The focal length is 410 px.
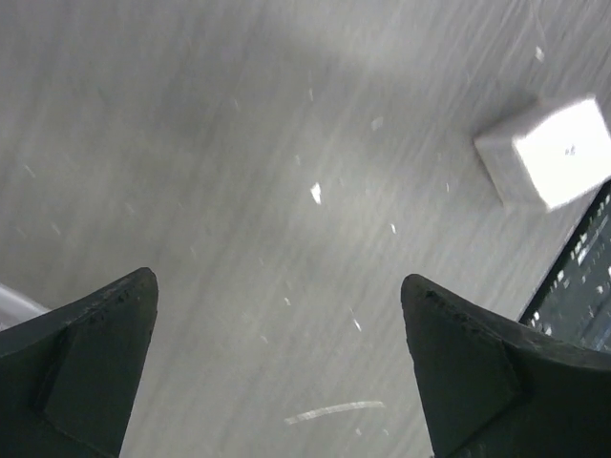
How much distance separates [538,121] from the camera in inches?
10.22

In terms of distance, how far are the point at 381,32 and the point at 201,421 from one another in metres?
0.315

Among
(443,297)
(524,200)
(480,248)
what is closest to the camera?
(443,297)

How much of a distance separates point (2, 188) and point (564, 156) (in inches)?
14.37

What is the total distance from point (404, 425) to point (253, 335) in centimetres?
14.8

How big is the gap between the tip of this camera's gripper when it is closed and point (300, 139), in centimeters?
16.0

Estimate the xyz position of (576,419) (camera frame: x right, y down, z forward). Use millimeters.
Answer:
(40, 28, 62)

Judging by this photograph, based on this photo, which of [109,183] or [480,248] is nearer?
[109,183]

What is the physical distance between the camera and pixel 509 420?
0.261 feet

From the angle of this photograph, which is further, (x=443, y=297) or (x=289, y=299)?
(x=289, y=299)

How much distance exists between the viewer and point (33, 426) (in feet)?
0.238

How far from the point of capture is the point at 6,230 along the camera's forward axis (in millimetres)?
272

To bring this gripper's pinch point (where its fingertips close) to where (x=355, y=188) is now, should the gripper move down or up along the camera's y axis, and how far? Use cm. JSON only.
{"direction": "up", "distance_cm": 4.8}

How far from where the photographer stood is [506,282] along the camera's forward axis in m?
0.327

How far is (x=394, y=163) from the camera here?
29.9cm

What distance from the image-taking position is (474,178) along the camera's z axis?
1.011ft

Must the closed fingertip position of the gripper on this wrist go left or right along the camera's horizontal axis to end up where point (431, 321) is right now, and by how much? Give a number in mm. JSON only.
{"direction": "right", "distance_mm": 47}

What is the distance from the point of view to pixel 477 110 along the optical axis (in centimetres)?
29.9

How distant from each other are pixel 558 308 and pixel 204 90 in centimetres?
31.6

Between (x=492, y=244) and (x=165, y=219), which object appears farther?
(x=492, y=244)

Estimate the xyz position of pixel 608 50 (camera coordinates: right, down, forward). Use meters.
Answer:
(0.214, -0.127, 0.302)

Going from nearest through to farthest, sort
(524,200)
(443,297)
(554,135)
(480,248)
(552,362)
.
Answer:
1. (552,362)
2. (443,297)
3. (554,135)
4. (524,200)
5. (480,248)

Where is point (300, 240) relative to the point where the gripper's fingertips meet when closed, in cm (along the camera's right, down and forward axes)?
(0.7, -1.0, 15.2)

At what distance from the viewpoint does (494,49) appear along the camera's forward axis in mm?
292

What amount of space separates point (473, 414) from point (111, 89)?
27.3cm

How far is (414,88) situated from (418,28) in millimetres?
39

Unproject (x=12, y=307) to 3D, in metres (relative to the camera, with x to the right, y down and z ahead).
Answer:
(-0.208, 0.056, 0.279)
